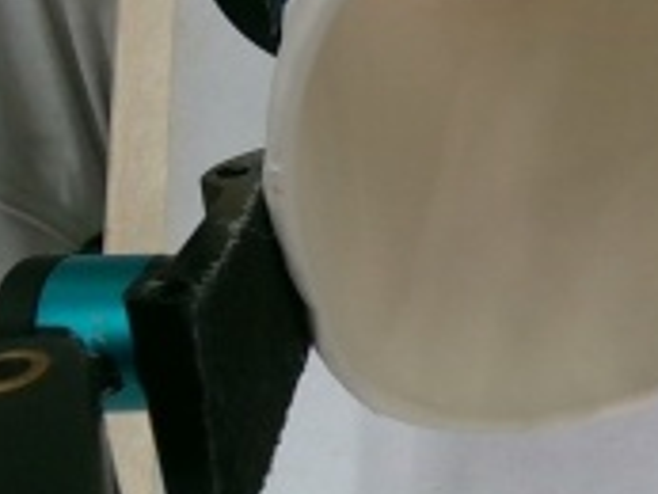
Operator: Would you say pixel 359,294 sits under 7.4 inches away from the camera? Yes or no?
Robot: yes
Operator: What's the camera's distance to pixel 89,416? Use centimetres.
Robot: 6.8 centimetres
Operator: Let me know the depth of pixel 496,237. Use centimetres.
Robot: 11.0 centimetres
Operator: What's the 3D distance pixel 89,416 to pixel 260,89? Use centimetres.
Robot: 15.1 centimetres
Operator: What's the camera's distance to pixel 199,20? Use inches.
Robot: 8.3 inches
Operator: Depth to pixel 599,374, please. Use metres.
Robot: 0.104 metres
